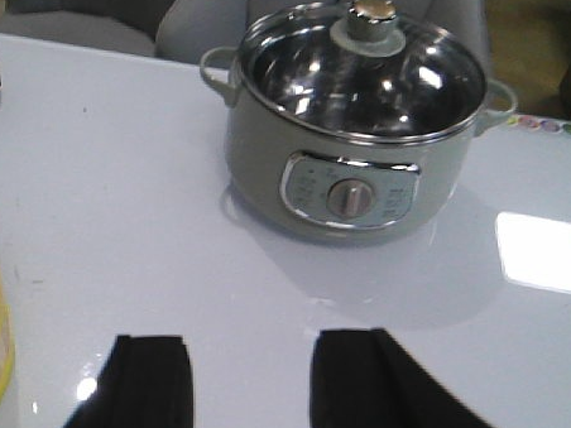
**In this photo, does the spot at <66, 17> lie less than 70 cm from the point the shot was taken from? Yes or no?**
No

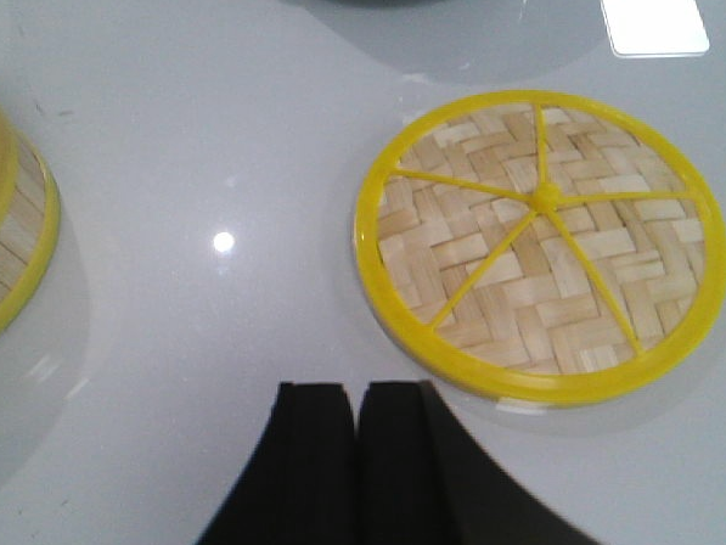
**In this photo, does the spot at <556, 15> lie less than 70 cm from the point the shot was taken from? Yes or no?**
Yes

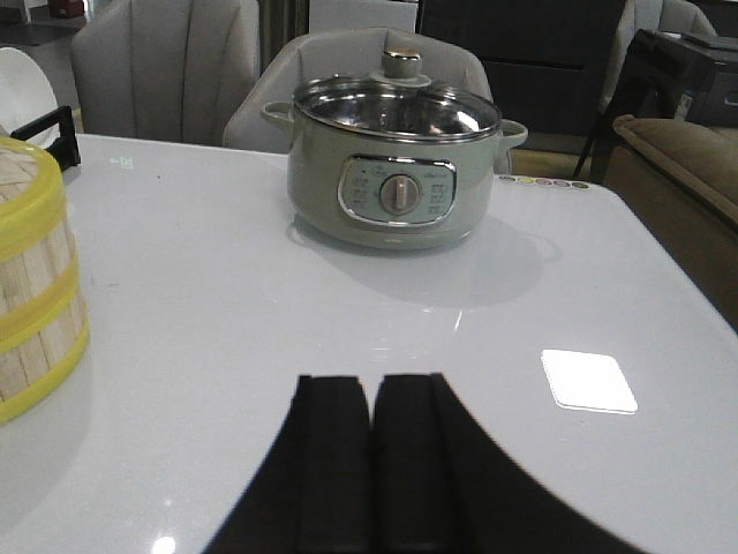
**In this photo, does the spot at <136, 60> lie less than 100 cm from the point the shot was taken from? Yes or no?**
No

